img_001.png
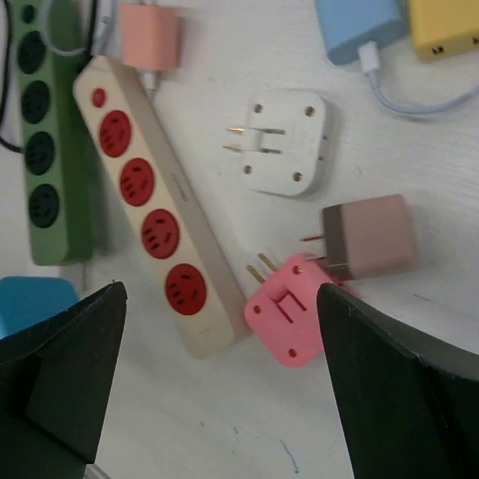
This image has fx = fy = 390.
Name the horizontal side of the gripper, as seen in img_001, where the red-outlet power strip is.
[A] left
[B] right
[A]

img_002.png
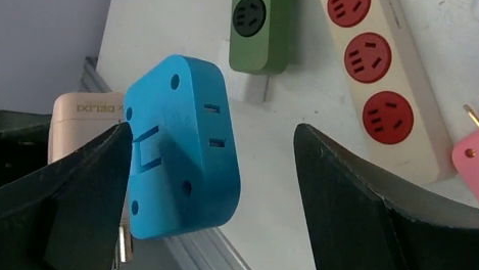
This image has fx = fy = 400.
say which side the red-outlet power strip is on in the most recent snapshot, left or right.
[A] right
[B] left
[A]

